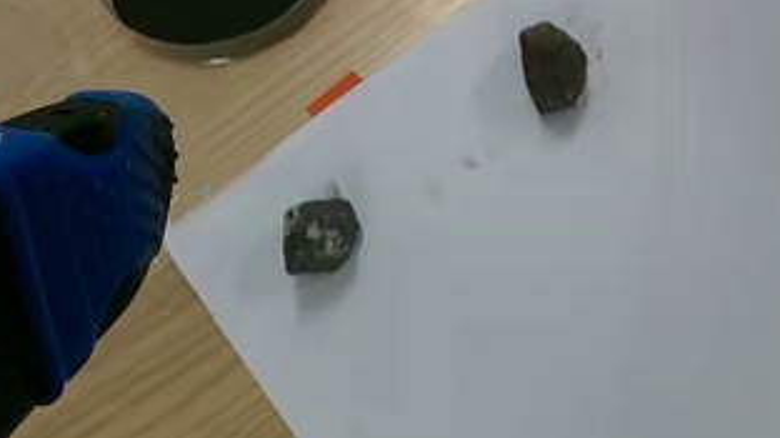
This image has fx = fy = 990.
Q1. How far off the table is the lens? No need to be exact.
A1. 283 millimetres

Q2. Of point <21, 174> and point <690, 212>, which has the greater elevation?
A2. point <21, 174>

